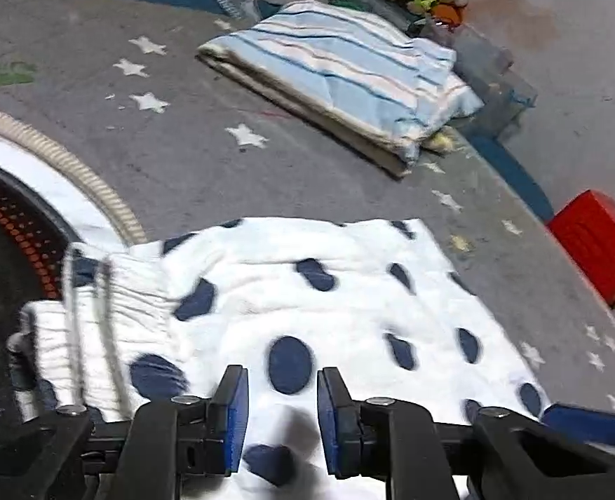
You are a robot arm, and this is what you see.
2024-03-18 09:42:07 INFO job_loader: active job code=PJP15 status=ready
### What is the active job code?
The active job code is PJP15.

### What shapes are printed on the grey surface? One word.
Stars

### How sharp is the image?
Slightly soft and blurry

### For this image, is the camera closer to the red box @ <604, 251> or not, when compared with the grey star-patterned table @ <71, 69>? True or false?
False.

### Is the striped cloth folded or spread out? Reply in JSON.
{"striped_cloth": "folded"}

